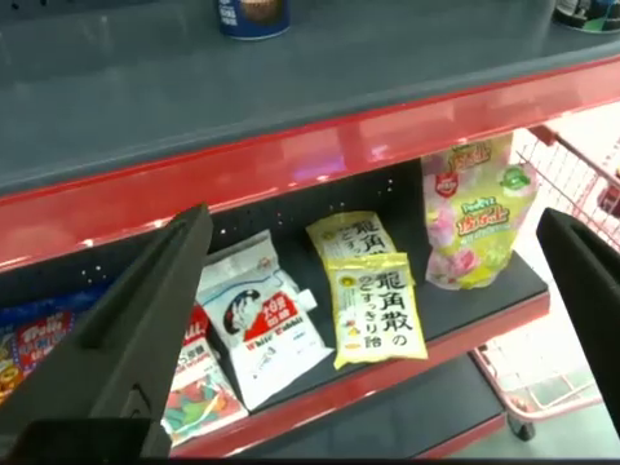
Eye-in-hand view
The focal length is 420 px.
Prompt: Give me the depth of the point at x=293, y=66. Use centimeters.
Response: 33.9 centimeters

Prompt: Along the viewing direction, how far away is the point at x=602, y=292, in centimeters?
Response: 9.3 centimeters

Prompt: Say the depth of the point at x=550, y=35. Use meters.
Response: 0.355 meters

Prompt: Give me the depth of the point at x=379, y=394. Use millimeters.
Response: 953 millimeters

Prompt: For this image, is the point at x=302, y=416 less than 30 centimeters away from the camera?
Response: nope

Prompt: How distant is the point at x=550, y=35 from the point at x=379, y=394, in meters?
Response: 0.809 meters

